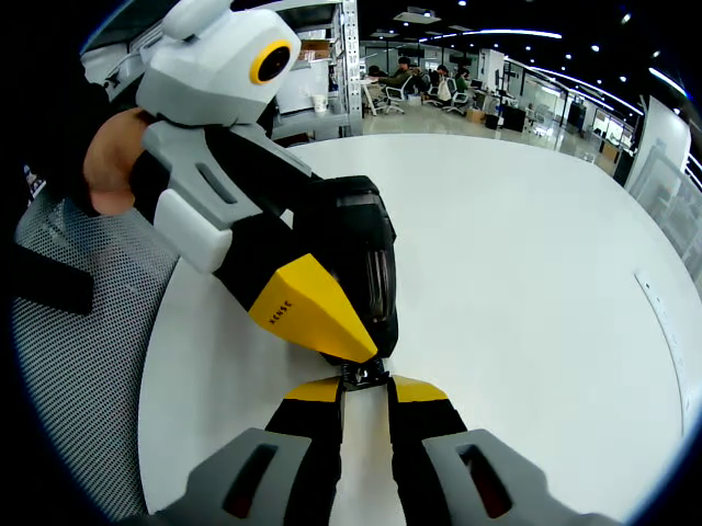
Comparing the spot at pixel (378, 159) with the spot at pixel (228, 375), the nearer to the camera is the spot at pixel (228, 375).
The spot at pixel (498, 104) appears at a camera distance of 116.2 in.
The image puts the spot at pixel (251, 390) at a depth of 4.7 in.
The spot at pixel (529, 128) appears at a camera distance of 123.7 in.
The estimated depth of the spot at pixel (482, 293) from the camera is 6.3 in.
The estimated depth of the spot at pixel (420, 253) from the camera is 7.4 in.
